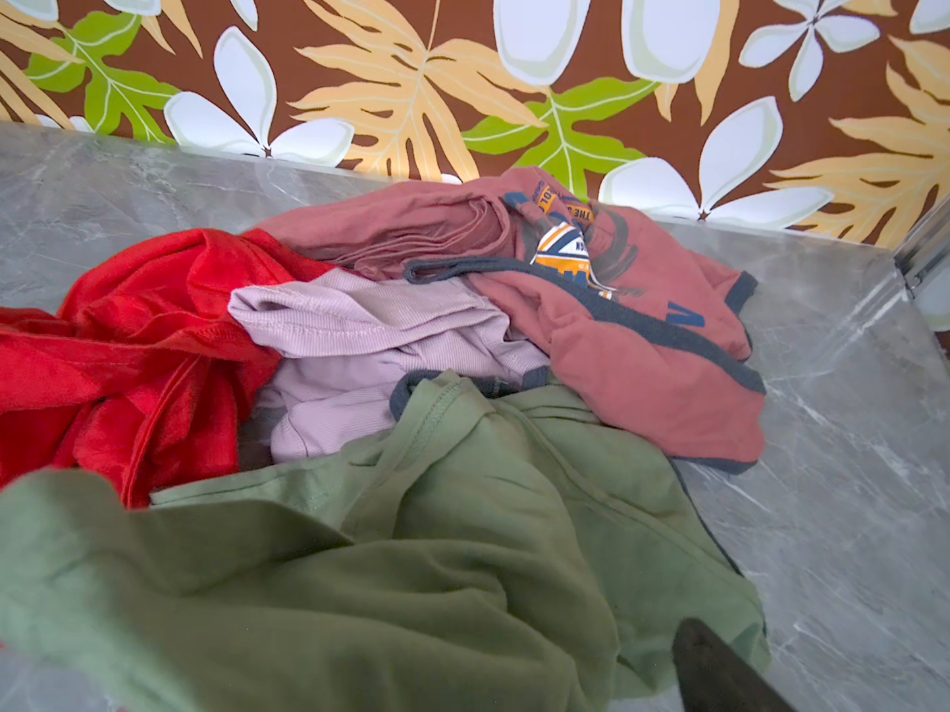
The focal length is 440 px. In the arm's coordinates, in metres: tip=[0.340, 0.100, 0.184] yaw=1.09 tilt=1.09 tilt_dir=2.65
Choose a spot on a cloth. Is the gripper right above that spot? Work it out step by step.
Cloth: at (352, 330)
Spot straight below the gripper: (468, 697)
Gap right in the picture ~ -0.067 m
Gap up in the picture ~ 0.160 m
Picture right, in the arm's axes = (cos(yaw), sin(yaw)) = (cos(1.09), sin(1.09)) = (0.462, 0.887)
Picture up, in the arm's axes = (-sin(yaw), cos(yaw)) = (-0.887, 0.462)
Move = gap right * picture right + gap up * picture up = -0.067 * (0.462, 0.887) + 0.160 * (-0.887, 0.462) = (-0.173, 0.014) m
Goal = tip + move = (0.340, 0.100) + (-0.173, 0.014) = (0.167, 0.114) m
Distance to move = sqrt((-0.173)**2 + 0.014**2) = 0.174 m
Lined up (within 0.02 m)? 0.174 >= 0.02, so no
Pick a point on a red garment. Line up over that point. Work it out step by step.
Red garment: at (115, 387)
Spot straight below the gripper: (468, 697)
Gap right in the picture ~ -0.163 m
Gap up in the picture ~ 0.108 m
Picture right, in the arm's axes = (cos(yaw), sin(yaw)) = (cos(1.09), sin(1.09)) = (0.462, 0.887)
Picture up, in the arm's axes = (-sin(yaw), cos(yaw)) = (-0.887, 0.462)
Move = gap right * picture right + gap up * picture up = -0.163 * (0.462, 0.887) + 0.108 * (-0.887, 0.462) = (-0.171, -0.095) m
Goal = tip + move = (0.340, 0.100) + (-0.171, -0.095) = (0.169, 0.005) m
Distance to move = sqrt((-0.171)**2 + (-0.095)**2) = 0.196 m
Lined up already (within 0.02 m)? 0.196 >= 0.02, so no
